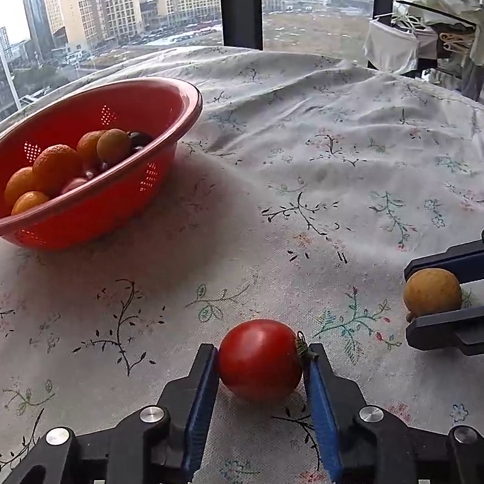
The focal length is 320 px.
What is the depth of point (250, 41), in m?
0.81
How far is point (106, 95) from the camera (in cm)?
26.1
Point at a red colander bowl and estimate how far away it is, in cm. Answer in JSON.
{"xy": [161, 108], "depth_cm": 25.0}
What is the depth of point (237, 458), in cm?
12.4
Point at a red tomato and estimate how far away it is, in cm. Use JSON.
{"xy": [259, 365], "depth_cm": 11.5}
